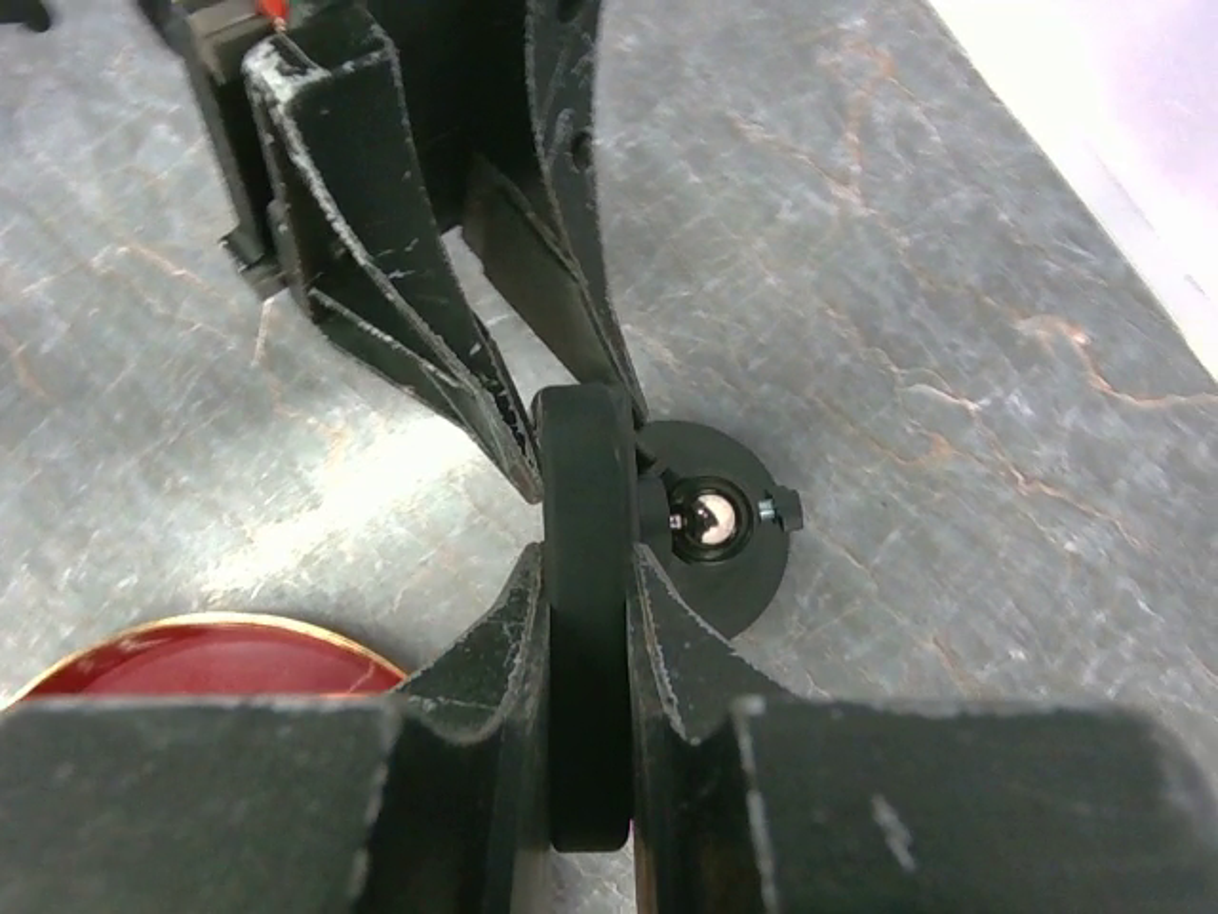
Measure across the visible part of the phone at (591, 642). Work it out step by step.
Real size ≈ 7.0 cm
Edge pixels: (582, 386), (599, 850)
Size in pixels = sqrt((599 - 582)^2 + (850 - 386)^2) = 464 px
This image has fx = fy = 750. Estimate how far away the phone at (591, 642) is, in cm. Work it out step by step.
Depth = focal length * real size / size in pixels = 750 * 7.0 / 464 = 11.3 cm
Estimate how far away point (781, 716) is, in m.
0.035
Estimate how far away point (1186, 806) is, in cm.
3.1
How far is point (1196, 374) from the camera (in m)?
0.369
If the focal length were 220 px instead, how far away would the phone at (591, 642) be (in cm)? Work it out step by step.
Depth = focal length * real size / size in pixels = 220 * 7.0 / 464 = 3.3 cm
